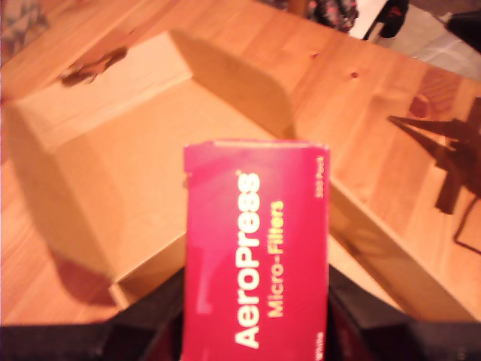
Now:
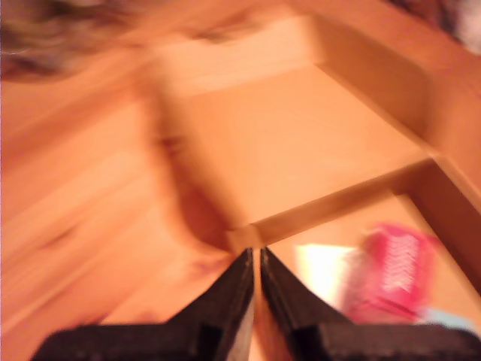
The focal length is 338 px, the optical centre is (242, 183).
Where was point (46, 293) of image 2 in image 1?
out of view
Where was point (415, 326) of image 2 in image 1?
on the gripper
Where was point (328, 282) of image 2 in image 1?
hidden
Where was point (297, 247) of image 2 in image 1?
hidden
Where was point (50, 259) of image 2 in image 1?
out of view
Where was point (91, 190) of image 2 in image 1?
out of view
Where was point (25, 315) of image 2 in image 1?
out of view
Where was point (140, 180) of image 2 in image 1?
[34, 254]
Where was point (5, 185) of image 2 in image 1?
out of view
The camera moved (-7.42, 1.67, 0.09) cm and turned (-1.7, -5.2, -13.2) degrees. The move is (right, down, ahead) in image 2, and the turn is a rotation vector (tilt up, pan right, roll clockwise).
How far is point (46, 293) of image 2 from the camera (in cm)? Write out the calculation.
Same point in image 1: out of view, so can't triangulate
Depth by eye ≈ 29.1 cm
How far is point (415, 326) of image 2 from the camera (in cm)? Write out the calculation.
Same point in image 1: it moves with the camera, so can't triangulate
Depth by eye ≈ 5.4 cm
